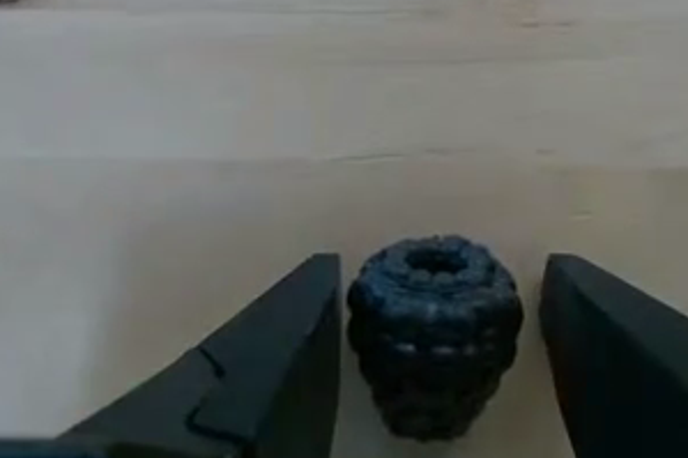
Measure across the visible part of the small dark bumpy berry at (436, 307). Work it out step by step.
True span ≈ 2.8 cm
Edge pixels: (436, 235), (436, 440)
Span in the image = 440 - 235 = 205 px
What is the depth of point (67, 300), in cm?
11.4
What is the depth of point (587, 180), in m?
0.114
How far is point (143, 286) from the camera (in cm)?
11.4
